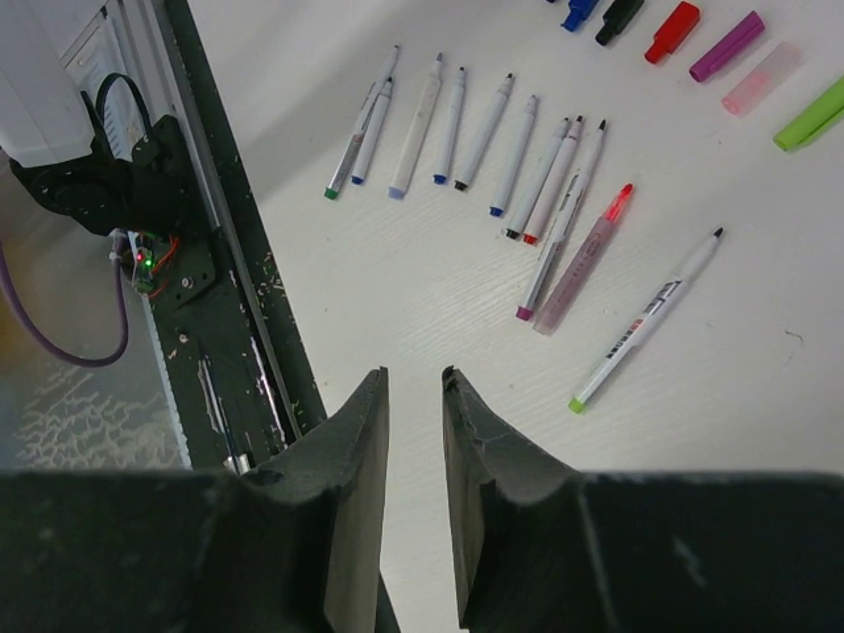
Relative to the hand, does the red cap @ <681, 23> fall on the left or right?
Hmm, right.
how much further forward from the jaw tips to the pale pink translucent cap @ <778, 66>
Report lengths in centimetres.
20.2 centimetres forward.
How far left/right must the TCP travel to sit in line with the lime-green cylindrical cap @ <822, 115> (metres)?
Should be 0.211 metres to the right.
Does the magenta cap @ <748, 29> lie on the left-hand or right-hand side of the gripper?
Right for the magenta cap @ <748, 29>.
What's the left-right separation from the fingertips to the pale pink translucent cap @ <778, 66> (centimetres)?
19.9 centimetres to the right to line up with the pale pink translucent cap @ <778, 66>.
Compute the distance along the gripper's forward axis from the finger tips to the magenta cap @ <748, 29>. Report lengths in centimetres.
Estimated 21.9 centimetres.
